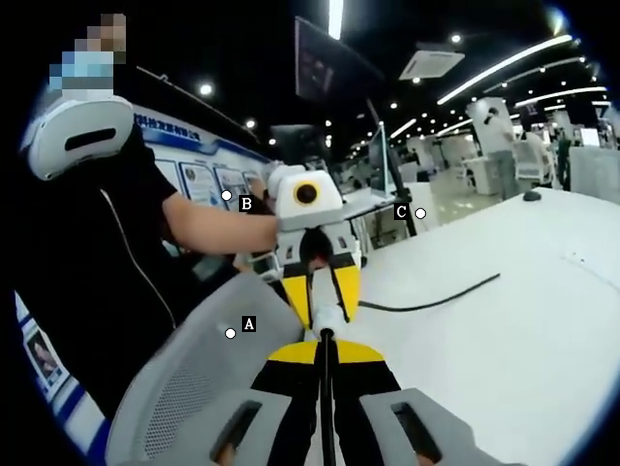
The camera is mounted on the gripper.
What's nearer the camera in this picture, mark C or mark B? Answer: mark C
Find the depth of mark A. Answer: 271 millimeters
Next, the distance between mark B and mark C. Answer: 2472 millimeters
